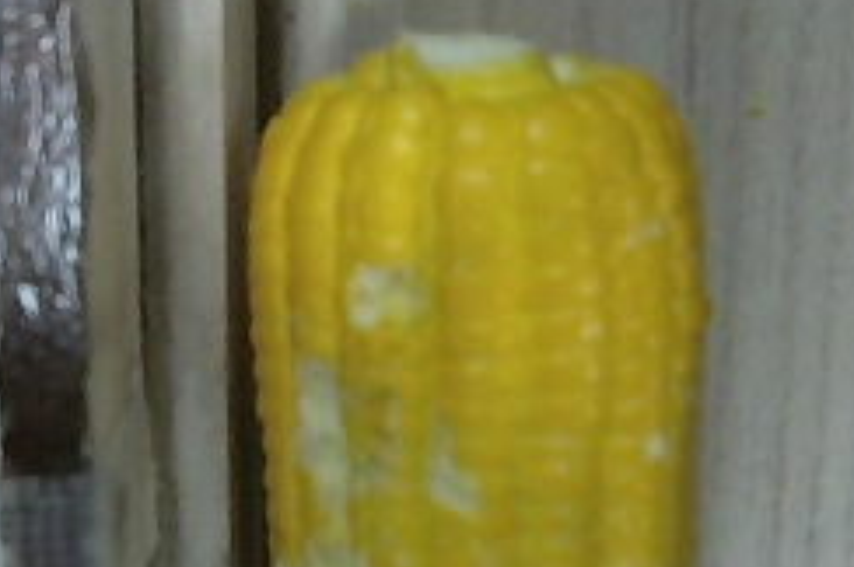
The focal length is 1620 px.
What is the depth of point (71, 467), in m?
0.148
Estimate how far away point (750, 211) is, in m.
0.218
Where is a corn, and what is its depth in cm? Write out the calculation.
Position in the image: (477, 208)
Endpoints: (274, 525), (687, 525)
Apparent size = 687 - 274 = 413 px
True size: about 4.6 cm
Depth = focal length * true size / apparent size = 1620 * 4.6 / 413 = 18.0 cm
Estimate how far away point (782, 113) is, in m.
0.215
